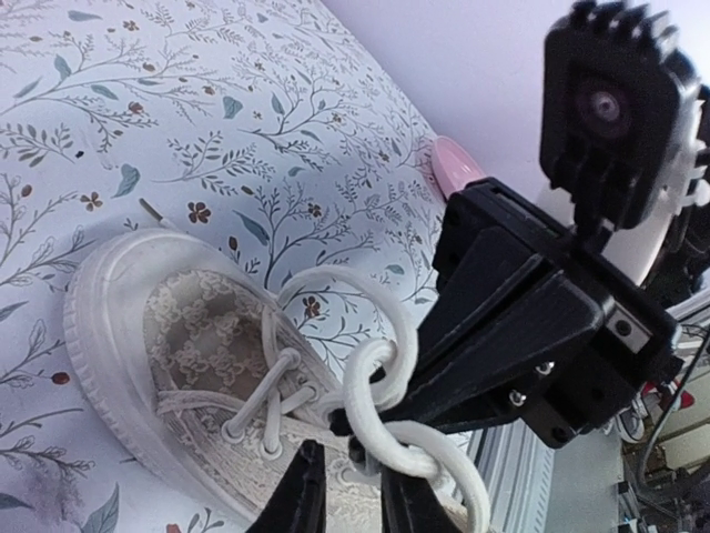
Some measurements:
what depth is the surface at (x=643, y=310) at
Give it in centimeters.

10 centimeters

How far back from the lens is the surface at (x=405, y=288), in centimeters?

34 centimeters

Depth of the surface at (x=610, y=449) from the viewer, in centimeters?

61 centimeters

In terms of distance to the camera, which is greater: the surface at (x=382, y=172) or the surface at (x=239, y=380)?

the surface at (x=382, y=172)

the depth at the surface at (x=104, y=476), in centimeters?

12 centimeters

